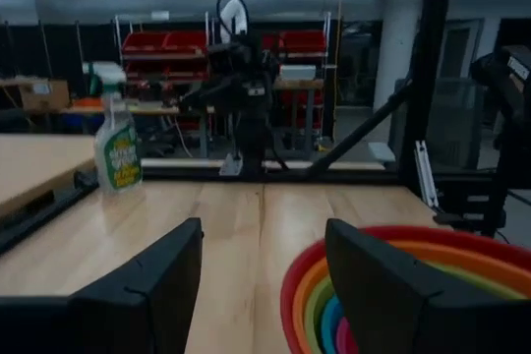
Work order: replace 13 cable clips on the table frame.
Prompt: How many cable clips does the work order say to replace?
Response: The work order says to replace 13 cable clips.

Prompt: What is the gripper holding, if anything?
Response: Nothing that can be seen between its fingers

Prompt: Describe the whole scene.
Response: The photo shows a dim workshop or lab with a light wooden tabletop in front. A spray bottle stands on the left, a rainbow-coloured arched object is at the lower right, and a dark robot arm is mounted at the far side of the table. Red shelving and more tables can be seen in the background.

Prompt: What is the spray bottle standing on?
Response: The spray bottle is standing on a light wooden surface.

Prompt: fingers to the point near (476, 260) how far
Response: About 0.268 metres.

